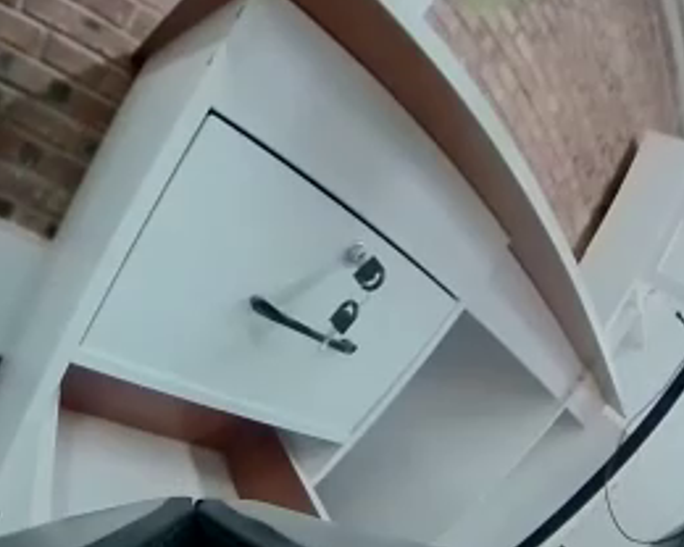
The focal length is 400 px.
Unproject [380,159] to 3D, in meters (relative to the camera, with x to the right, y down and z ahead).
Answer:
(0.028, -0.080, 0.289)

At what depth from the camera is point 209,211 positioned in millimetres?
235

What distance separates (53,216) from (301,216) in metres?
0.588

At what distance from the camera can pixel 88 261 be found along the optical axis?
9.30 inches

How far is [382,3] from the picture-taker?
181 mm

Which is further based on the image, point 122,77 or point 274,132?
point 122,77

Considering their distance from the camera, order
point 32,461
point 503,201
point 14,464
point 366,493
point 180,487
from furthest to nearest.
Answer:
point 366,493, point 180,487, point 503,201, point 14,464, point 32,461

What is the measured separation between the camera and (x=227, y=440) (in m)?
0.501

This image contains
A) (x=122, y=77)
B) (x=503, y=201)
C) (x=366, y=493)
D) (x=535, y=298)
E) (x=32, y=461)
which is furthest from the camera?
(x=366, y=493)

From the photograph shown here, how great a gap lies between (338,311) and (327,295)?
24 mm

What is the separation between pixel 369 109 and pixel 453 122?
2.15 inches

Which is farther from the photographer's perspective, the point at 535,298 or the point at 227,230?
the point at 535,298

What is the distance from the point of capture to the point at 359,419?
1.364 feet

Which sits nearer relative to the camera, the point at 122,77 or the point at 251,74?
the point at 251,74

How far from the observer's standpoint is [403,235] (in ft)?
1.089

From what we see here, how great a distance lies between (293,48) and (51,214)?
61.6cm

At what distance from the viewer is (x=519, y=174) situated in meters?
0.285

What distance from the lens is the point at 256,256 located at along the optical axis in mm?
267

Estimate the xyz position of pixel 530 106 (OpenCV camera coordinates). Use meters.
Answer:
(0.604, -0.509, 1.249)

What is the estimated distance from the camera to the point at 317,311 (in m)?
0.317

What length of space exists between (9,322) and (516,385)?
1.014 meters

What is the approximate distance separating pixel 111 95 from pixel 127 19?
0.449ft

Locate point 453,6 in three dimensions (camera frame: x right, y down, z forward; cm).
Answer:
(31.1, -64.7, 94.2)
